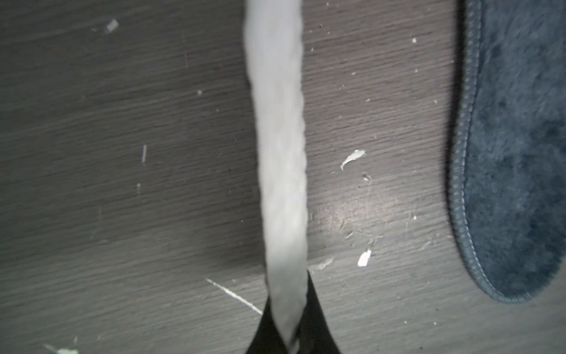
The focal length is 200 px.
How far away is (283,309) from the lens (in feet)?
0.206

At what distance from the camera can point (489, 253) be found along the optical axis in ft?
0.390

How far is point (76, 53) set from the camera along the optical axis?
87mm

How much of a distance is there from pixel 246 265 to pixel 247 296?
0.019m

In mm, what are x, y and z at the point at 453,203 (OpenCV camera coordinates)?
(95, 18, 114)

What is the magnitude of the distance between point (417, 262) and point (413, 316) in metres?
0.038

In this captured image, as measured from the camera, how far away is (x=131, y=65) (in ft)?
0.293

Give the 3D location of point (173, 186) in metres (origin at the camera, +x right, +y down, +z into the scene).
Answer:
(-0.059, 0.008, 0.101)

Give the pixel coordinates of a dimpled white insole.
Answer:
(279,137)

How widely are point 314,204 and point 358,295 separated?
0.063 metres

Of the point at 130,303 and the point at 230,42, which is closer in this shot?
the point at 230,42

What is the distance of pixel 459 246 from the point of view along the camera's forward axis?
0.121 m

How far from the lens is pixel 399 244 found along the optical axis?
4.61 inches

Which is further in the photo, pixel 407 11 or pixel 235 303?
pixel 235 303

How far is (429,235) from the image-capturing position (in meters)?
0.118

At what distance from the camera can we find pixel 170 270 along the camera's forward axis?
10.9cm

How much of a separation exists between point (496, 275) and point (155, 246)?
203 mm

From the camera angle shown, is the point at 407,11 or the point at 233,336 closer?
the point at 407,11
